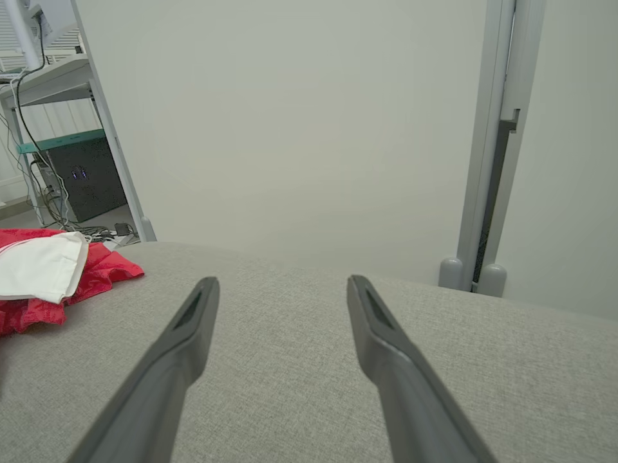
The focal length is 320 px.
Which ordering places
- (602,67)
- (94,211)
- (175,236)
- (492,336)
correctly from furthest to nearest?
1. (94,211)
2. (175,236)
3. (602,67)
4. (492,336)

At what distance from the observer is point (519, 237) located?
0.567 metres

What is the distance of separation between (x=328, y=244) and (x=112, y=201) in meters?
1.697

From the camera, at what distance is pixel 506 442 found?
176 mm

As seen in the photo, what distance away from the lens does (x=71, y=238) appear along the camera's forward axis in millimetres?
354

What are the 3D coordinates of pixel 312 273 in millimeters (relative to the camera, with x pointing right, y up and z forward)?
(4, -52, 390)

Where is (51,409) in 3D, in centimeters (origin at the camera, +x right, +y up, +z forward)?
(-19.3, -13.4, 20.5)

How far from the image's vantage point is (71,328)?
0.300 metres

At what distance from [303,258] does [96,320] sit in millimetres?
527

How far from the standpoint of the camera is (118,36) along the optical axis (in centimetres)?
82.4

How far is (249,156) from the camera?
765mm

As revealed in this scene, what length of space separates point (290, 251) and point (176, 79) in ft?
1.687

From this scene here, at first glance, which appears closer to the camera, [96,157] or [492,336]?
[492,336]

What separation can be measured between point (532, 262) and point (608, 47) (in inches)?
12.60

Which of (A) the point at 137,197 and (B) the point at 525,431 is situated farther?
(A) the point at 137,197

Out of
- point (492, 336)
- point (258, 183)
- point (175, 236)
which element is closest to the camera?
point (492, 336)

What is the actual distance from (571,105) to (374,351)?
0.570 m

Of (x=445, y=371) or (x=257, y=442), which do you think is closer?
(x=257, y=442)

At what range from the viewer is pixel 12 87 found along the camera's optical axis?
1.201 m

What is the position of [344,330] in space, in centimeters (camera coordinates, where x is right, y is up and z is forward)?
(3.0, -8.6, 27.1)

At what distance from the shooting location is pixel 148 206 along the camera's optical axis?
1019 millimetres

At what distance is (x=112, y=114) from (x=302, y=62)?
656 millimetres

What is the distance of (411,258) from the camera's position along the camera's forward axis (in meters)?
0.667
